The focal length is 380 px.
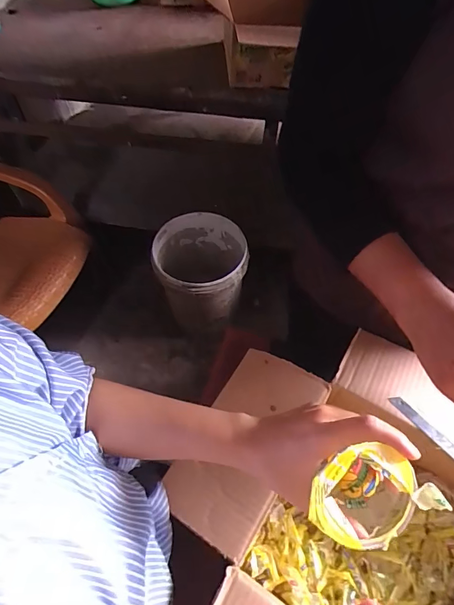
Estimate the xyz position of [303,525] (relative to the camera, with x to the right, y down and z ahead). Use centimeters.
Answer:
(10.1, 29.4, 50.2)

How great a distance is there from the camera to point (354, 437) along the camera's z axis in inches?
10.21

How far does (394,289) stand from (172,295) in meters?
1.02

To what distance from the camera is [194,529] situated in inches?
16.18

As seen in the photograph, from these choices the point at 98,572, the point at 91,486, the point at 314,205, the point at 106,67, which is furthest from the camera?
the point at 314,205

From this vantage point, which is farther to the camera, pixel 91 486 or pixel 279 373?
pixel 279 373

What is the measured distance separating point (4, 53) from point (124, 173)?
43.0 centimetres

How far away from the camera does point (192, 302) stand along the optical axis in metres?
1.34

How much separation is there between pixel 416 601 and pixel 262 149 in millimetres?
942

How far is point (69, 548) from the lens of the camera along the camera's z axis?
239 mm

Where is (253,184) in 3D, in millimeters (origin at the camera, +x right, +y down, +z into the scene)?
(76, -343, 1099)

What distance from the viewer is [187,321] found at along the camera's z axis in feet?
4.53

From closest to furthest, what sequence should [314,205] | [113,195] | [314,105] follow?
[314,105], [314,205], [113,195]

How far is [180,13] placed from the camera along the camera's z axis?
3.881 feet

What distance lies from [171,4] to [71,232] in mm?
787

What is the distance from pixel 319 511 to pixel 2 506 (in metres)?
0.20

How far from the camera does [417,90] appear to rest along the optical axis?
2.382ft

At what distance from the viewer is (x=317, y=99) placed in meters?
0.79

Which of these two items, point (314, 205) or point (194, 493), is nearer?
point (194, 493)

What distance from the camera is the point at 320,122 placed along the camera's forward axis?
0.85 m

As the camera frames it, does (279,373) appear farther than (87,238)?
No

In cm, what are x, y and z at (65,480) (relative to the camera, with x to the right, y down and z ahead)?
(-10.9, 12.0, 25.5)

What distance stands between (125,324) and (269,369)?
98.7 centimetres
